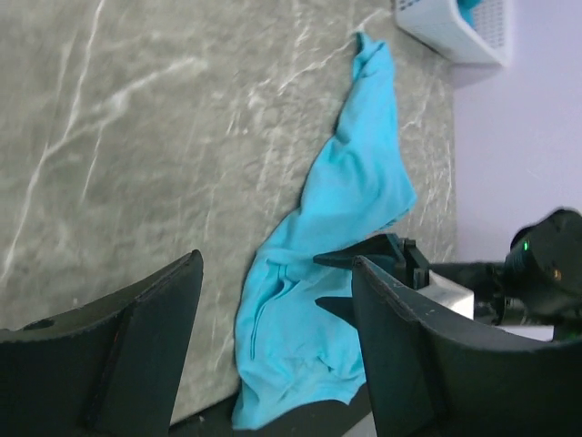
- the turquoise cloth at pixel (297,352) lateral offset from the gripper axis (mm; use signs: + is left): -14
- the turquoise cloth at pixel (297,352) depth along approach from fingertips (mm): 57
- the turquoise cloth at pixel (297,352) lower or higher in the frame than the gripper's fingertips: lower
